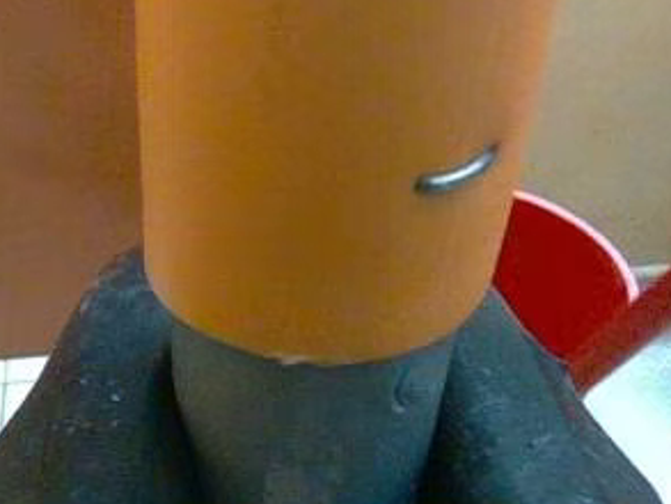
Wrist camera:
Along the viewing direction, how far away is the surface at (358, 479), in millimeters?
67 mm
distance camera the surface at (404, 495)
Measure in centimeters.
7.1 cm
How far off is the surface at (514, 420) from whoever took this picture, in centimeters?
6.8 cm
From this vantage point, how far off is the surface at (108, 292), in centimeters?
7.6 cm
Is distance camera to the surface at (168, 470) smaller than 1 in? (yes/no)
No
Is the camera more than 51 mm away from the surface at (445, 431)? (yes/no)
Yes
